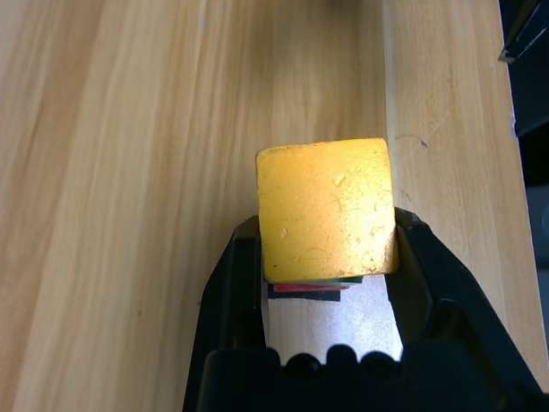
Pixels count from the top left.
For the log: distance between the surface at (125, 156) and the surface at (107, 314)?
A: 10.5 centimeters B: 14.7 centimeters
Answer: A
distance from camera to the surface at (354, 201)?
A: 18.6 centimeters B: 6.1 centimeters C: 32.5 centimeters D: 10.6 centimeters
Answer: D
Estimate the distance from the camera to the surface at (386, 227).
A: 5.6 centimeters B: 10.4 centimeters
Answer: B
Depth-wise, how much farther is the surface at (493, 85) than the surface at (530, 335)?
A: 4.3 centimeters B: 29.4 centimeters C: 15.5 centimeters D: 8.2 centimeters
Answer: A
